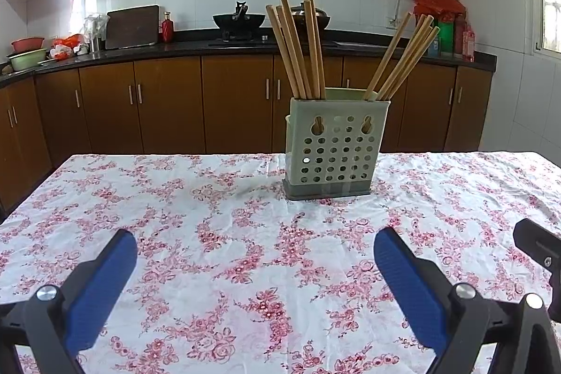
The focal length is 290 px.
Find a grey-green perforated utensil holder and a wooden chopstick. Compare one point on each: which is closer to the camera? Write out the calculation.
Grey-green perforated utensil holder: at (334, 135), depth ~ 35.6 cm
Wooden chopstick: at (270, 8), depth ~ 25.2 cm
Comparison: 25.2 < 35.6
Answer: wooden chopstick
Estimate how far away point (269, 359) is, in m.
0.181
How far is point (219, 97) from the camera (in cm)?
151.0
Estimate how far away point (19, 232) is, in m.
0.283
